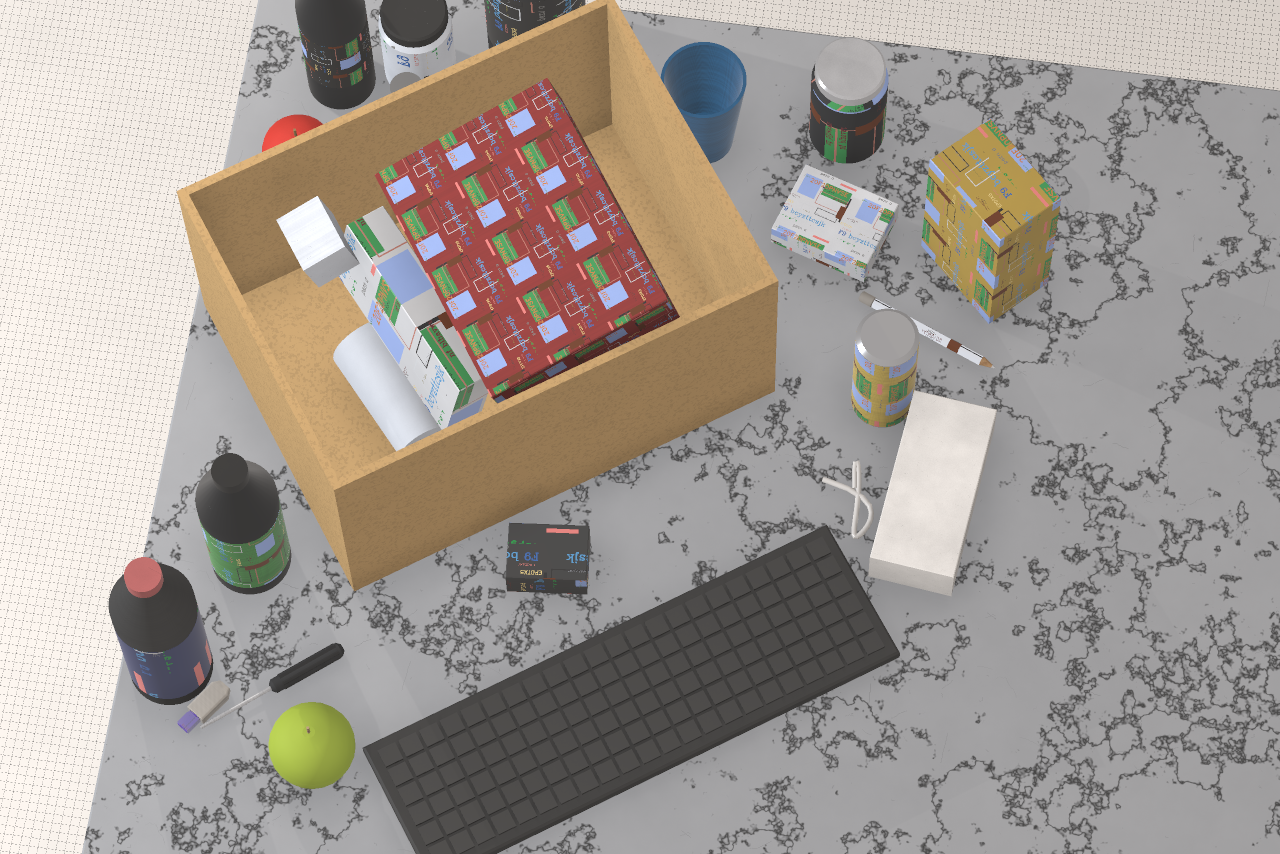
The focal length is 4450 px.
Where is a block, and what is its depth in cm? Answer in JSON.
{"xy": [317, 241], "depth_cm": 366.5}
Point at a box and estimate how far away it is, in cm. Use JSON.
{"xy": [411, 319], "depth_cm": 366.1}
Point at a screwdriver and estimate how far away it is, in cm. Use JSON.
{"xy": [292, 675], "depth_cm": 370.1}
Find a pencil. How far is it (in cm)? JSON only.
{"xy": [931, 333], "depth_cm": 382.2}
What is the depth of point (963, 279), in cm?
382.2
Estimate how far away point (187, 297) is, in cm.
452.8
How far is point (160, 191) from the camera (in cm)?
457.6
